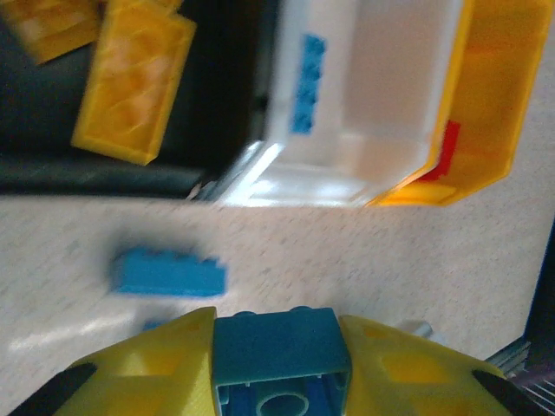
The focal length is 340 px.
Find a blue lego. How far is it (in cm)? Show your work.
Position in the image: (145, 272)
Edges: (116, 269), (226, 277)
Apparent span = √((226 - 116)² + (277 - 269)²) = 110 px
True span ≈ 6.4 cm
Distance = focal length × true span / apparent span = 340 × 6.4 / 110 = 19.8 cm
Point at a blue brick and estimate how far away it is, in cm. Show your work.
Position in the image: (315, 45)
Edges: (301, 134), (316, 36)
Apparent span = √((316 - 301)² + (134 - 36)²) = 99 px
True span ≈ 6.2 cm
Distance = focal length × true span / apparent span = 340 × 6.2 / 99 = 21.3 cm
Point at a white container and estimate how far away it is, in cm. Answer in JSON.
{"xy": [390, 47], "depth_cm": 23.1}
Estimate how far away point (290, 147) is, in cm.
25.1
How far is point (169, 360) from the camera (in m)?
0.069
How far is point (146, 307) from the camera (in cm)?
22.2
